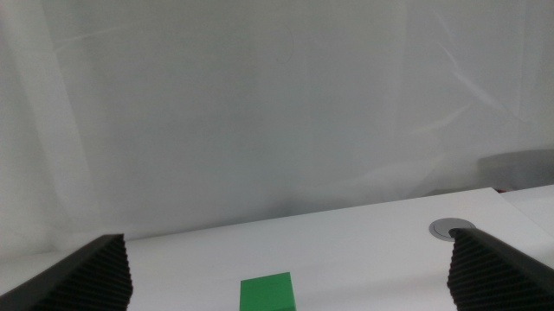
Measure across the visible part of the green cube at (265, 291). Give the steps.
True span: about 5.1 cm
Opposite edges: (241, 291), (293, 291)
Span in pixels = 293 - 241 = 52 px
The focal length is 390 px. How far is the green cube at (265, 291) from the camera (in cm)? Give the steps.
Depth = focal length * true span / span in pixels = 390 * 5.1 / 52 = 38.2 cm
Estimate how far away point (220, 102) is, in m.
0.559
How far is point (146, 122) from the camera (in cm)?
56.1
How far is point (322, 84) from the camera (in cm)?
56.7
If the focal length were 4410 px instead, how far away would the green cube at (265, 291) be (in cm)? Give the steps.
Depth = focal length * true span / span in pixels = 4410 * 5.1 / 52 = 432.5 cm
